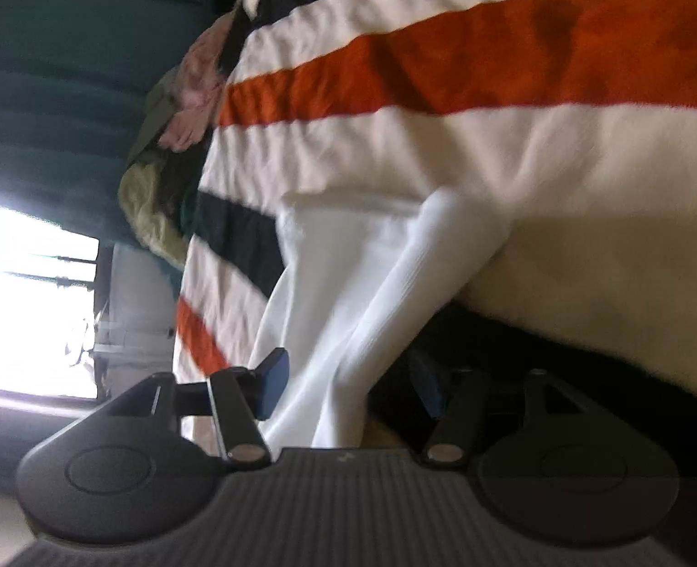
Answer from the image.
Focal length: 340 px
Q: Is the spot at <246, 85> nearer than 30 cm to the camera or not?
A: nope
